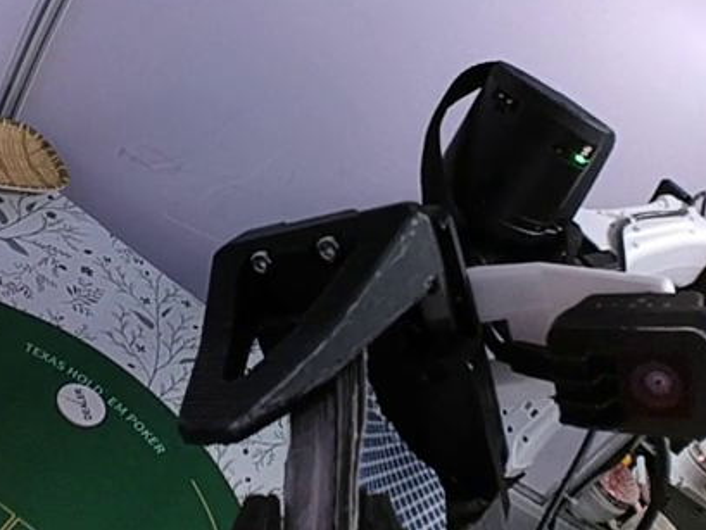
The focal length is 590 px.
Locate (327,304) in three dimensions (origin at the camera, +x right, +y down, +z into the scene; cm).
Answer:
(-0.6, 0.9, 12.9)

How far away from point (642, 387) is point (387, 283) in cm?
7.5

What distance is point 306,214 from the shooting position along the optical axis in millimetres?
750

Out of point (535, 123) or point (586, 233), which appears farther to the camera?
point (586, 233)

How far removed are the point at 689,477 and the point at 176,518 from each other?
1.23 metres

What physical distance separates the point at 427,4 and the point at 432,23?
0.02 metres

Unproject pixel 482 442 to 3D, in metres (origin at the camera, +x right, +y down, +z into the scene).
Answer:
(0.040, 0.055, 0.175)

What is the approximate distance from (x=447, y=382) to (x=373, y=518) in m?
0.10

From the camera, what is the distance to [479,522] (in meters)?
0.17

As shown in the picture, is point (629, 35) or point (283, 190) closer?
point (629, 35)

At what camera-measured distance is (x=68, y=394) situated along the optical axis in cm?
48.1

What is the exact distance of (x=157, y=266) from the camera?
31.94 inches

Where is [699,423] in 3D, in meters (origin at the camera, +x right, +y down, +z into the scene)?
(0.091, 0.043, 0.132)

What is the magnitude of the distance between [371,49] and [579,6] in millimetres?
257

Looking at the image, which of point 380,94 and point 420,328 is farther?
point 380,94

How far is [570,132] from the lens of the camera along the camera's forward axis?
0.693ft

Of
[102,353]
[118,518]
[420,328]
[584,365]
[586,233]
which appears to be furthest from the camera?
[102,353]

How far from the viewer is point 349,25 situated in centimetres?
66.4

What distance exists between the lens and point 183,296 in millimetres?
730

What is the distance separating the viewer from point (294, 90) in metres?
0.70

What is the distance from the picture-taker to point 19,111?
764 millimetres

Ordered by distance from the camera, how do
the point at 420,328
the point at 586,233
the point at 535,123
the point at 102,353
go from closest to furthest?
1. the point at 420,328
2. the point at 535,123
3. the point at 586,233
4. the point at 102,353

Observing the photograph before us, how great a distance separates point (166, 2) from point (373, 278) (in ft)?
2.28
